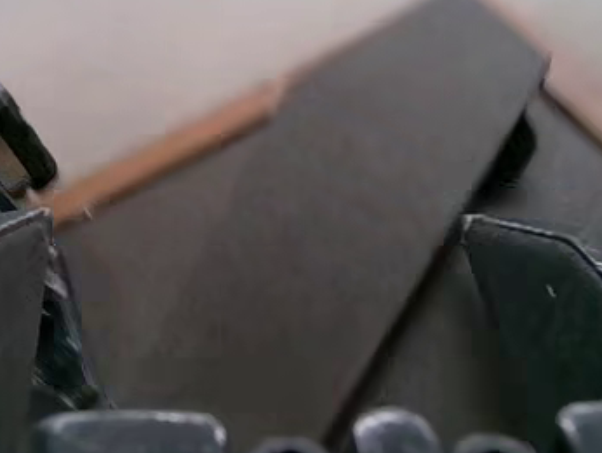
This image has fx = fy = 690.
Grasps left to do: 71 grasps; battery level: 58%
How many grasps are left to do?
There are 71 grasps left to do.

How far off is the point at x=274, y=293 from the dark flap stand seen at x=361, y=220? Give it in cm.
Close to 2 centimetres.

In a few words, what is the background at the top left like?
A plain, pale, blurry surface

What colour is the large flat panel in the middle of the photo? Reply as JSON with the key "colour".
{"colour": "dark grey"}

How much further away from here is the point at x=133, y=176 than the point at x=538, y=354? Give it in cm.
by 9 centimetres

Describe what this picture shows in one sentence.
A close-up view between dark gripper fingers shows a flat, angular panel with a brownish strip along its edge, in front of a plain, blurry background.

